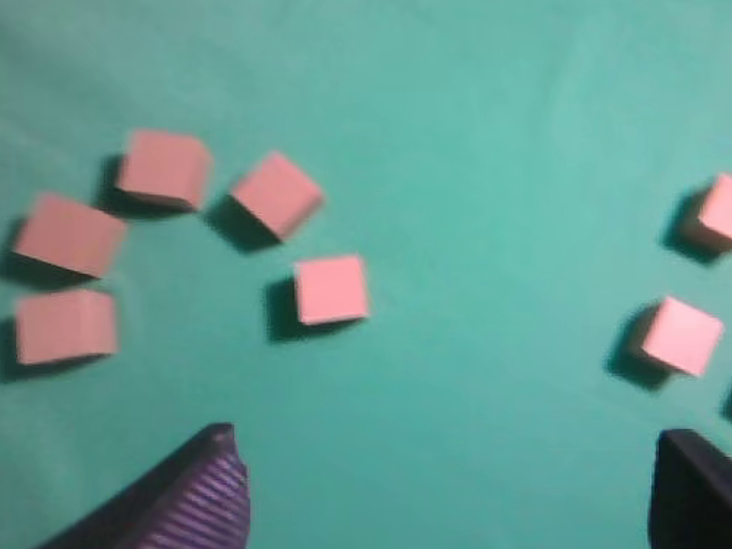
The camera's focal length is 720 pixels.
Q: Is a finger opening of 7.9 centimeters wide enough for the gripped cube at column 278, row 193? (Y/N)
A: Y
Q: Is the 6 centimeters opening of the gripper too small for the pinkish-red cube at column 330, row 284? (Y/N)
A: N
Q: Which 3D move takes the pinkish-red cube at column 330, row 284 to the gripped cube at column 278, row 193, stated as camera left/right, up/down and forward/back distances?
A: left: 2.6 centimeters / up: 4.4 centimeters / forward: 0.7 centimeters
